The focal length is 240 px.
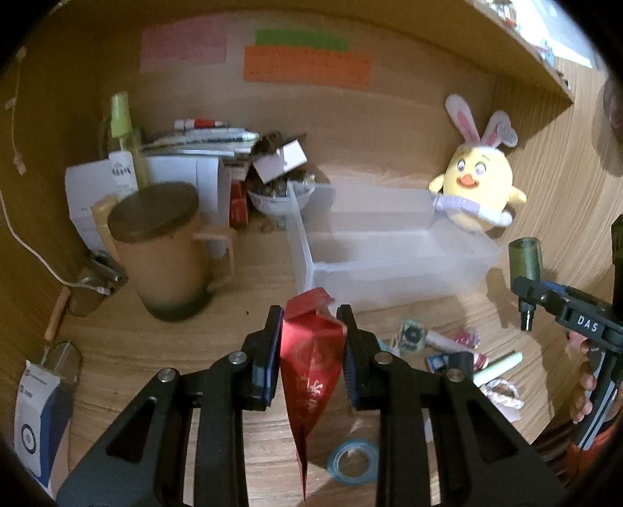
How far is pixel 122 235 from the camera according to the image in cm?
14.1

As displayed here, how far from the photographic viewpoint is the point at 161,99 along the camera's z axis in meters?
0.268

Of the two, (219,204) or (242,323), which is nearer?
(242,323)

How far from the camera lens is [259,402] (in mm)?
62

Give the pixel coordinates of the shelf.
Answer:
(519, 54)

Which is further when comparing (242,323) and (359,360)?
(242,323)

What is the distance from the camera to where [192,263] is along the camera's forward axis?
0.190 m

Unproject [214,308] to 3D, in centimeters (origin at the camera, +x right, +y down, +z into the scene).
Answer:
(-10.3, 6.0, 23.5)

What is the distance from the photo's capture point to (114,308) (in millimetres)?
205

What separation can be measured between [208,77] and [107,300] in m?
0.347

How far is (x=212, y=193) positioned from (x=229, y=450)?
23.8 cm

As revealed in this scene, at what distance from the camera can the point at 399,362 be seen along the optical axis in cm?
7.0

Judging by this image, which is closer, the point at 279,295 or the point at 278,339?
the point at 278,339

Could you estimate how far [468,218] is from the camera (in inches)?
14.64

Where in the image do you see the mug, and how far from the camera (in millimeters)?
(164,249), 160 millimeters

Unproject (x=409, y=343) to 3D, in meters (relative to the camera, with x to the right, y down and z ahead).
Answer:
(0.096, 0.089, 0.209)

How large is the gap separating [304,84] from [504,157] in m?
0.393

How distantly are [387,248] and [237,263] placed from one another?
213 mm

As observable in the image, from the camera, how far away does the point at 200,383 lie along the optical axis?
6.5 cm
